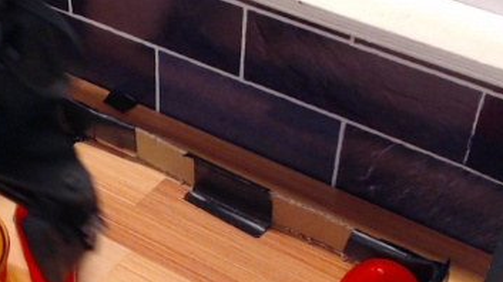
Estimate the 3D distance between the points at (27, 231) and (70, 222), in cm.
1.6
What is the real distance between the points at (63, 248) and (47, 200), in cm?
2.0
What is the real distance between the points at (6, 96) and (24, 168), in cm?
2.5
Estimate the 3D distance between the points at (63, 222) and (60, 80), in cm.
5.0
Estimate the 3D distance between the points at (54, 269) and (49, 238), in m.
0.024
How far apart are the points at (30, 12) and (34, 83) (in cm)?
2.7
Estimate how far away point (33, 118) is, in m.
0.302
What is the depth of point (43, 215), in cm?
30.0
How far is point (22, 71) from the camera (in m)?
0.284
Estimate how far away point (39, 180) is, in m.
0.289
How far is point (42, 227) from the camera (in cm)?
29.8
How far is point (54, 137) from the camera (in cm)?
29.8
